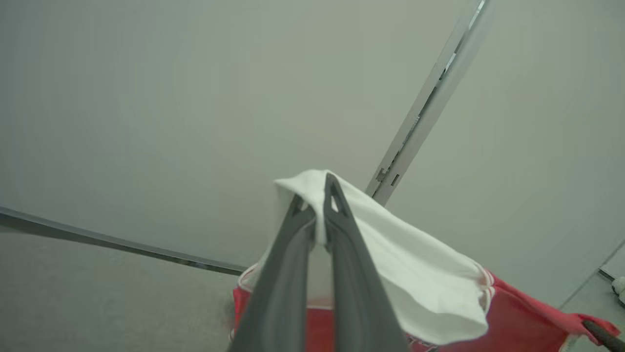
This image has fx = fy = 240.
Is the point at (407,146) set back farther from the camera than the point at (232,120)? Return a boolean.
Answer:
True
The point at (446,167) — depth?
Answer:
About 25.4in.
Which of the point at (153,86) and the point at (105,224) is the camera farther from?
Answer:
The point at (105,224).
How far does the camera sit from the point at (561,192)?
Answer:
About 27.5in.
what is distance of the point at (370,124) to the camera
Answer:
About 22.5in.
how far away is the point at (446,167) from the point at (561,192)
Answer:
About 16.3in.
